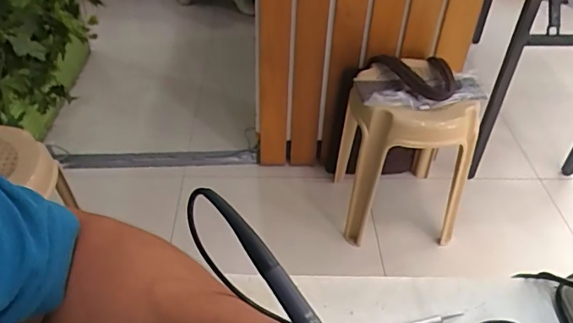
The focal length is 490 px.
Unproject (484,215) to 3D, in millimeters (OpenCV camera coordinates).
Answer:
(622, 168, 1546)

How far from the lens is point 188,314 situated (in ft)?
1.120

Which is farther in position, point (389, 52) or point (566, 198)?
point (566, 198)

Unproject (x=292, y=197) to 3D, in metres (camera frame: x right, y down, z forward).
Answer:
(0.021, 0.120, 1.641)

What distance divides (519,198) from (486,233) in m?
0.176

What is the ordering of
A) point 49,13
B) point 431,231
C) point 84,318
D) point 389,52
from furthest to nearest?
1. point 49,13
2. point 431,231
3. point 389,52
4. point 84,318

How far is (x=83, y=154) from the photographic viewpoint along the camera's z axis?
74.88 inches

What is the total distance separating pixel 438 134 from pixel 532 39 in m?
0.394

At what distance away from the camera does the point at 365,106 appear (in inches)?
47.90

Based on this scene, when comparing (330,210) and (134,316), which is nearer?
(134,316)

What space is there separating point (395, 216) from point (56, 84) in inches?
53.64

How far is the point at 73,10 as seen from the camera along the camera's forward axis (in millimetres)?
2074

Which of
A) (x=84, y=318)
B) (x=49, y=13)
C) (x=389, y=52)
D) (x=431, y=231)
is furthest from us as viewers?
(x=49, y=13)

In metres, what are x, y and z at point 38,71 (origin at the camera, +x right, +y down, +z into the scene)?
(-0.873, -0.317, 1.734)

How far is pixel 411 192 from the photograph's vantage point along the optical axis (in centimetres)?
153.6

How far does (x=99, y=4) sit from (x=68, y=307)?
194.6cm

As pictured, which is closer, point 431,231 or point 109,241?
point 109,241

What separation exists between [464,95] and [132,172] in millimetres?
1240

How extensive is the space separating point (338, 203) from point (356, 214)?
5.94 inches

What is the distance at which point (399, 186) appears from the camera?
1.600 meters

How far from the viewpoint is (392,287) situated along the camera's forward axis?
460mm

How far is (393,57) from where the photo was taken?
136.0cm

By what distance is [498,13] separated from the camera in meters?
2.075
